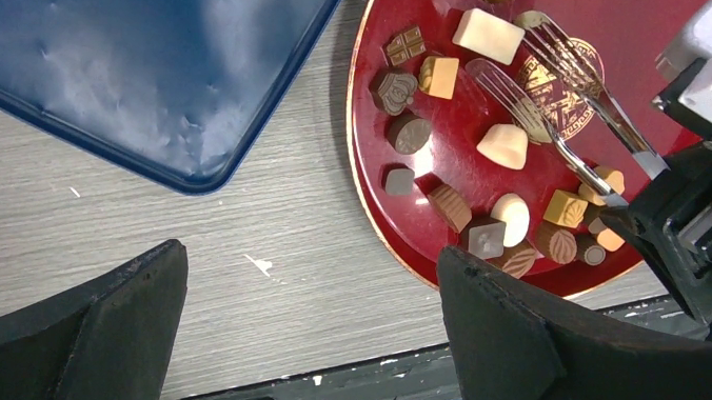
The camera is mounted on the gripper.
Input: Were the blue lid @ [114, 44] dragged directly toward the gripper, would it drift right or left in this view?
Output: right
Input: For someone standing in front of the camera and facing it, is the blue lid @ [114, 44] to their left or right?
Output: right
Input: If the left and right halves of the photo were swapped, would the part of the plate @ [650, 3] end up in the left half?
Output: yes
Input: Does a rightward nudge carry the plate @ [650, 3] toward the centre or away from the centre of the image?
Output: away from the centre
